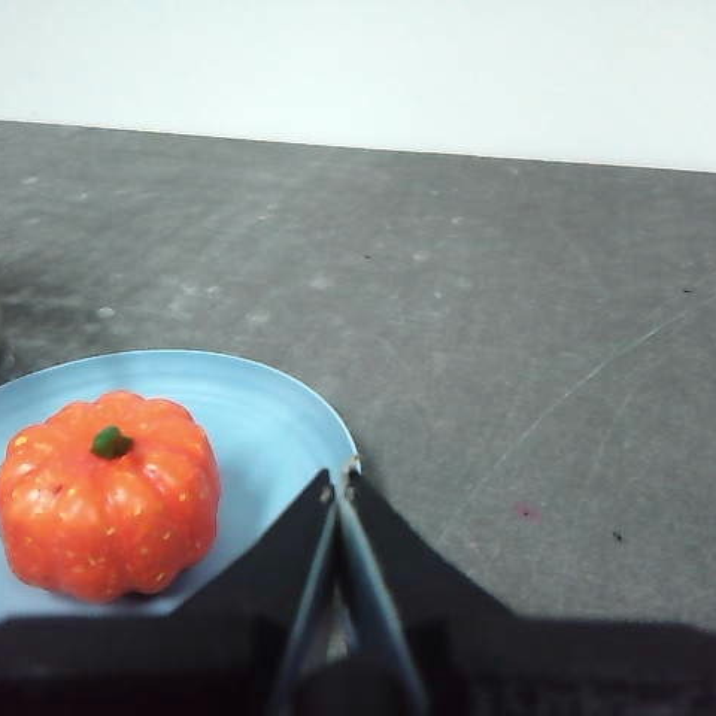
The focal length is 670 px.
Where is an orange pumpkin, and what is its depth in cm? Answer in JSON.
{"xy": [109, 485], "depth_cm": 23.0}
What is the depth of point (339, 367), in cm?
39.1
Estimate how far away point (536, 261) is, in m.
0.51
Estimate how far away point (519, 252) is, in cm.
52.1
